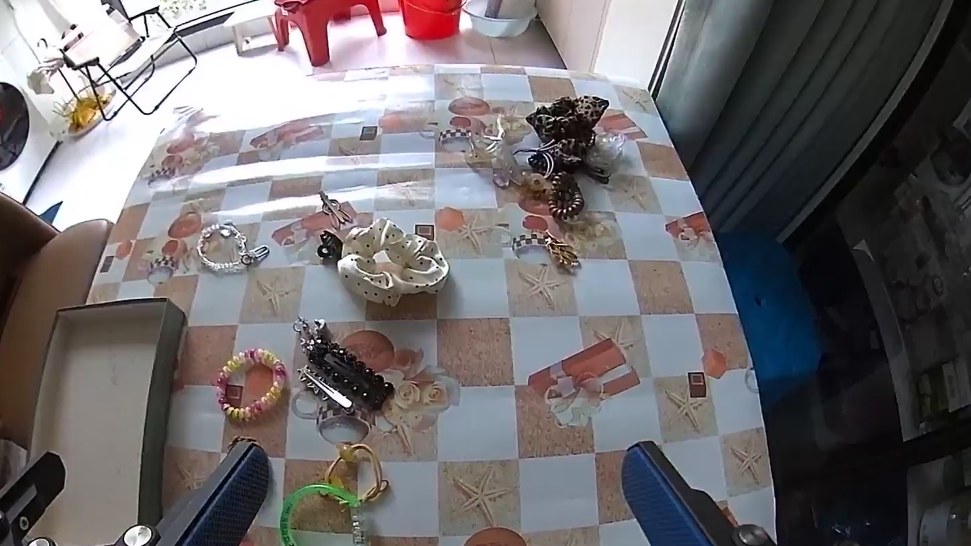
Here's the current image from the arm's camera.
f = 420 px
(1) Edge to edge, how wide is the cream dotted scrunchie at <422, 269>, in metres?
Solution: 0.096 m.
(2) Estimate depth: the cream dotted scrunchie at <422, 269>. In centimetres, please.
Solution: 38.6 cm.
